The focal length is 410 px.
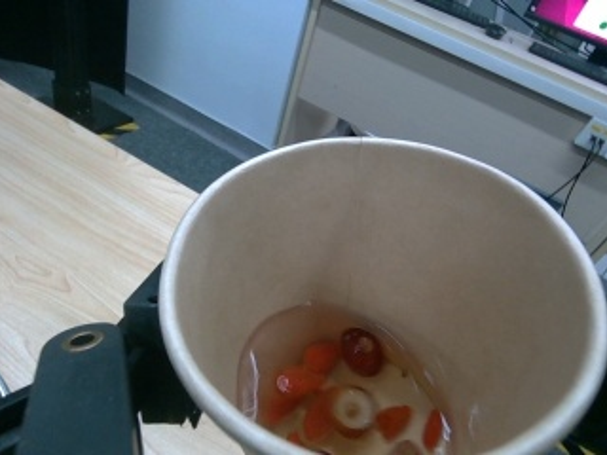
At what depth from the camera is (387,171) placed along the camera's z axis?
102 millimetres

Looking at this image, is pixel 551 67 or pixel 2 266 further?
pixel 551 67

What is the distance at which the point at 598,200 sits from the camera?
1.190 m

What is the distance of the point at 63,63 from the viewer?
57.46 inches

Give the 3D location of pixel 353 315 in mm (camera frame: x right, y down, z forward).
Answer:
(17, 29, 136)

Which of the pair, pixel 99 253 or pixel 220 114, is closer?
pixel 99 253

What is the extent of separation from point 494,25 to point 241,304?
4.927 ft

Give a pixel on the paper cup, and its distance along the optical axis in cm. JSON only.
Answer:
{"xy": [380, 285], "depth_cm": 12.6}

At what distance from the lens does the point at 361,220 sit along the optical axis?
114 mm

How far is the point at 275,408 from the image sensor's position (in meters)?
0.104

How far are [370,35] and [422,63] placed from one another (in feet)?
0.626

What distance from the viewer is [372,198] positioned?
10.9 cm

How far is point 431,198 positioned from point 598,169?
1.350 meters

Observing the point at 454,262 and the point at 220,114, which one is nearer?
the point at 454,262

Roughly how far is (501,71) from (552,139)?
10.08 inches

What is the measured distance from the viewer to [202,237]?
8.1 centimetres

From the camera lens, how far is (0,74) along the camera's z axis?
5.320 feet

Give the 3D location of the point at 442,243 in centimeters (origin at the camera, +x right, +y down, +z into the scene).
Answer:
(3.6, 0.4, 10.4)
